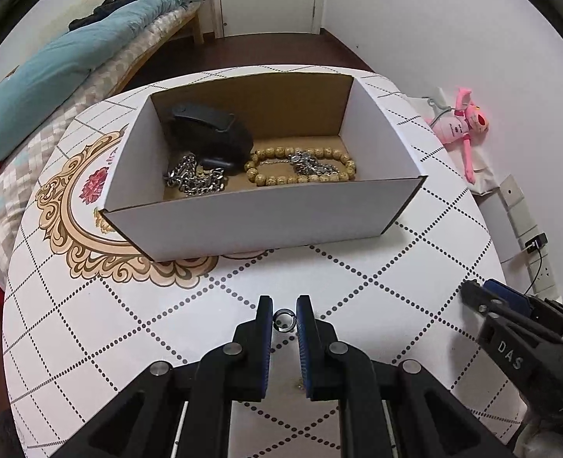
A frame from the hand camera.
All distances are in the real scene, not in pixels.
d(the point at 263,313, the point at 475,213): 23 centimetres
the point at 234,373 range from camera: 7 centimetres
farther from viewpoint the point at 263,313 vs the point at 475,213: the point at 475,213
the point at 318,183 depth beyond the point at 239,349: 3 centimetres
the point at 194,225 range from camera: 12 centimetres
